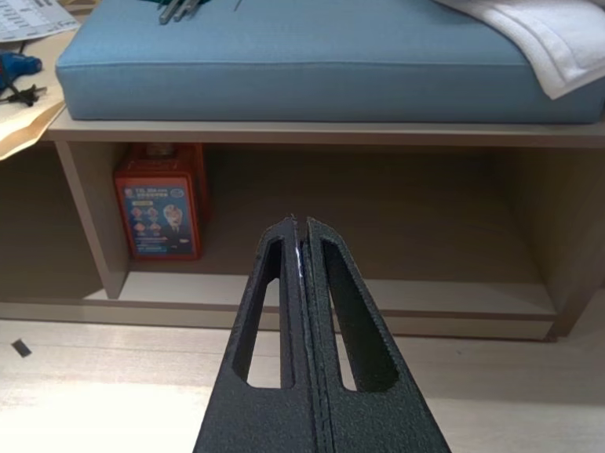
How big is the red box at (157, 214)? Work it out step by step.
Physical span ≈ 19.4 cm
Opposite edges: (157, 158), (157, 259)
Apparent span = 259 − 158 = 101 px
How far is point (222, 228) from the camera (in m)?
1.045
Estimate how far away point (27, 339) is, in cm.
94.5
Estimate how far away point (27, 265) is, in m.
0.992
